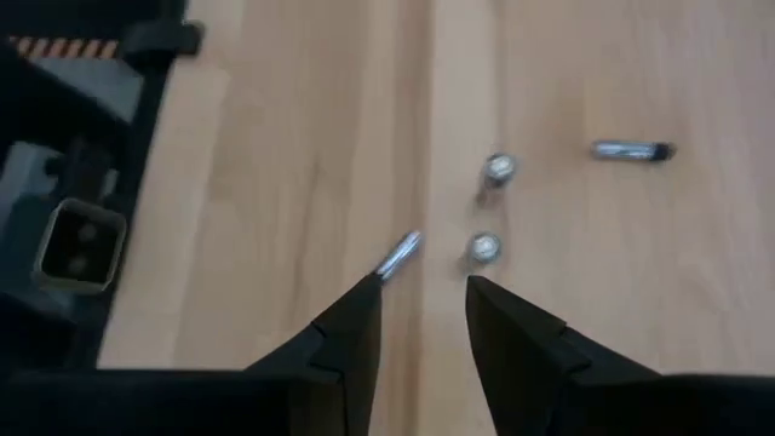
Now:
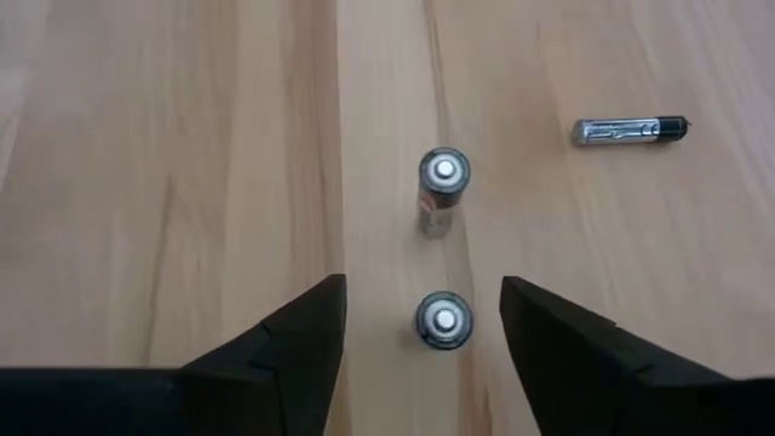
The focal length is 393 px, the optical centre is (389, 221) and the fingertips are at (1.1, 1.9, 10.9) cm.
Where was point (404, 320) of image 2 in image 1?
[461, 252]
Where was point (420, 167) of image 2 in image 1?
[485, 163]
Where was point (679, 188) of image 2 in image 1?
[662, 195]
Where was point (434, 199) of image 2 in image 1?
[490, 183]
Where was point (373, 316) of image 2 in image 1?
[442, 252]
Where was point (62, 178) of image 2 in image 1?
[249, 147]
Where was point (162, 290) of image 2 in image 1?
[310, 233]
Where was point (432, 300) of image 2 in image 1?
[479, 236]
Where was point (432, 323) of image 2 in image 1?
[481, 247]
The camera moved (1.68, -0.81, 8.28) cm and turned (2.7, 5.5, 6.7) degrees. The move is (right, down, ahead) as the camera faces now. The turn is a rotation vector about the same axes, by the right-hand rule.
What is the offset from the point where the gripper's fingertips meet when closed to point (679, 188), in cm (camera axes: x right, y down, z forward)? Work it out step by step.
Same point in image 1: (662, 195)
Lens distortion: small
Without the rotation = (662, 195) rotated by (-2.7, -5.5, -6.7) degrees = (605, 187)
Parallax in x = 605 - 679 = -74 px
Pixels from centre = 605 - 389 = 216 px
Depth = (focal length * move right - pixels from centre * move ahead) / parallax = (393 * 1.68 - 216 * 8.28) / (-74) = (660.24 - 1788.48) / (-74) = -1128.24 / (-74) = 15.2 cm
Right of the camera ≈ 11.4 cm
Down from the camera ≈ -1.3 cm
Offset = (right, down, depth) - fingertips = (11.4, -1.3, 15.2) - (1.1, 1.9, 10.9) = (10.3, -3.2, 4.3) cm
If I closed now, would that point be between the fingertips? no
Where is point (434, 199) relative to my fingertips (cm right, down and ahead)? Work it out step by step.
Same point in image 1: (490, 183)
Lens distortion: small, but the point shifts too little to triangulate reliably
Estimated depth ≈ 11.0 cm
Right of the camera = (x - centre x) * depth / focal length = (434 - 389) * 11.0 / 393 = 1.3 cm
Down from the camera = (y - centre y) * depth / focal length = (199 - 221) * 11.0 / 393 = -0.6 cm
Offset = (right, down, depth) - fingertips = (1.3, -0.6, 11.0) - (1.1, 1.9, 10.9) = (0.2, -2.5, 0.1) cm
If I closed now, would that point be between the fingertips? no
